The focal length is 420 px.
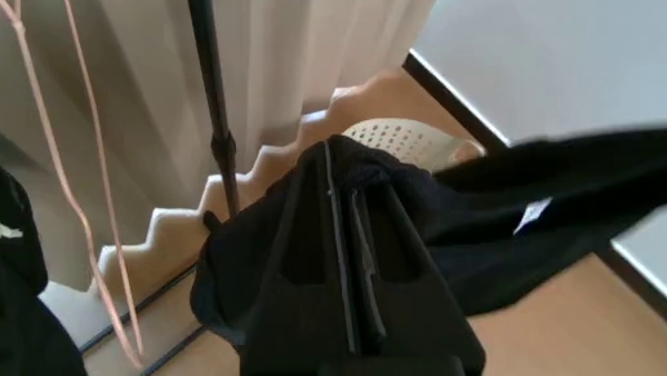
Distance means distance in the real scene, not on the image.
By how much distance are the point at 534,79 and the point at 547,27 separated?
6.76 inches

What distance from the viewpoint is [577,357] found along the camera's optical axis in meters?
1.366

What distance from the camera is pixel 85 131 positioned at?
0.748 meters

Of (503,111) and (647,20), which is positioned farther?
(503,111)

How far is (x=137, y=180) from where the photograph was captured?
3.456ft

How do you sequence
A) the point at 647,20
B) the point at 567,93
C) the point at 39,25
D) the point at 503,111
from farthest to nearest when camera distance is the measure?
1. the point at 503,111
2. the point at 567,93
3. the point at 647,20
4. the point at 39,25

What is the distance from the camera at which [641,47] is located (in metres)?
1.040

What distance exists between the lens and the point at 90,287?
1.201 m

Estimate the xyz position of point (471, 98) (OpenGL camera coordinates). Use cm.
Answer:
(49.8, 32.6, -156.3)

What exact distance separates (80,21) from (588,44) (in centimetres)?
117.9

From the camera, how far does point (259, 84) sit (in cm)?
105.2

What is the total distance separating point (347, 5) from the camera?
1.017m

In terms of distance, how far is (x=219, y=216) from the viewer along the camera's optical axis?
134.8cm

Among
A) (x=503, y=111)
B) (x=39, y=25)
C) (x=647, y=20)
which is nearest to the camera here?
(x=39, y=25)

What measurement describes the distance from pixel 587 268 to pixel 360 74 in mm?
1026

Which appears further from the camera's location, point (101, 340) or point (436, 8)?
point (436, 8)

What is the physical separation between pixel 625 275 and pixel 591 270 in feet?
0.305

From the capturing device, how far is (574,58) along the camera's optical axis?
1183 mm

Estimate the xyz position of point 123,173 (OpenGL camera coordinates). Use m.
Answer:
(-0.510, 0.034, -0.984)

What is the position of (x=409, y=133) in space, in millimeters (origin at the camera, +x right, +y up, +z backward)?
(225, 164, -1288)

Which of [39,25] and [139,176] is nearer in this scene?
[39,25]

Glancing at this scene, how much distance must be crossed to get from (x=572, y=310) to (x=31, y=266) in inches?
59.02

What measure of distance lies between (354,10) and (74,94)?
0.699 meters
